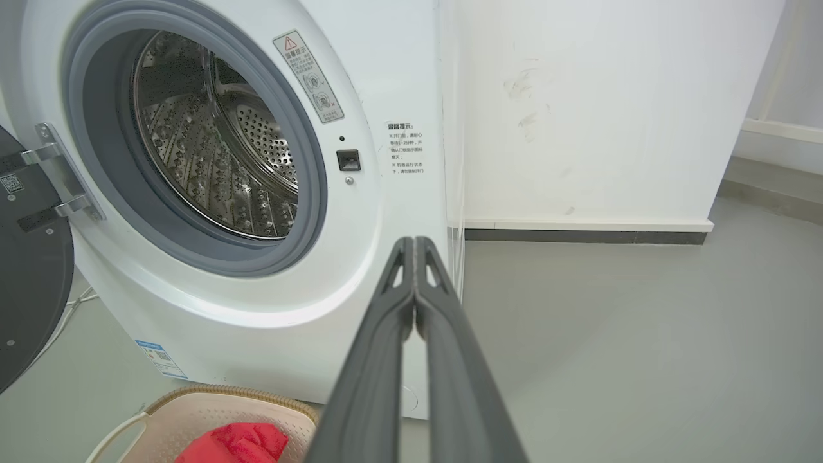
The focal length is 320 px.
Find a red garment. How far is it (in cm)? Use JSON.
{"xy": [244, 442], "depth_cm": 44.2}
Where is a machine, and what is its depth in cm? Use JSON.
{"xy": [235, 127], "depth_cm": 77.3}
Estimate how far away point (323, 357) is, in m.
0.492
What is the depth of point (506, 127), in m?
0.848
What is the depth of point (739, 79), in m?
0.687
